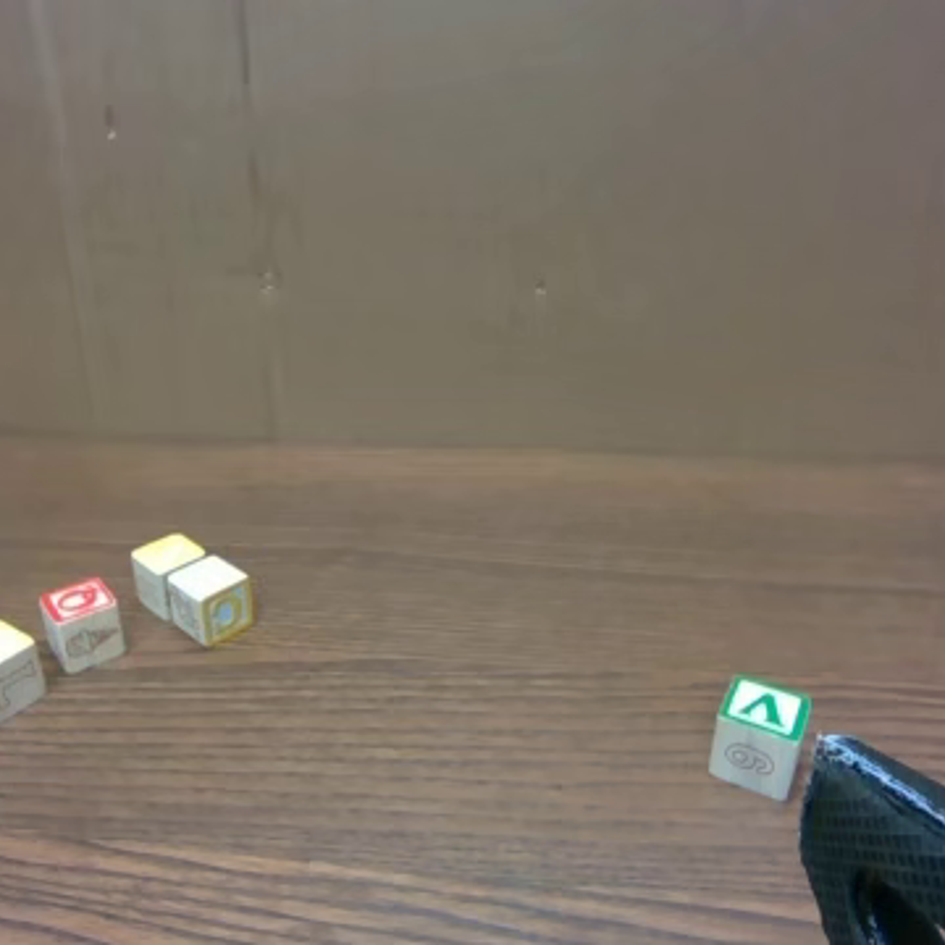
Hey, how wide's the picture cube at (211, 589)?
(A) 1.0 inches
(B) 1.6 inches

(B) 1.6 inches

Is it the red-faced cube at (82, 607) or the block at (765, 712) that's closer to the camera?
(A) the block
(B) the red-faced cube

(A) the block

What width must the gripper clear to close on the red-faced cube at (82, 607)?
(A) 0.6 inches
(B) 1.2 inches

(B) 1.2 inches

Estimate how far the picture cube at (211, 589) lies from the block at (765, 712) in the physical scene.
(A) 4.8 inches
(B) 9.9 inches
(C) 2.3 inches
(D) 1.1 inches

(B) 9.9 inches

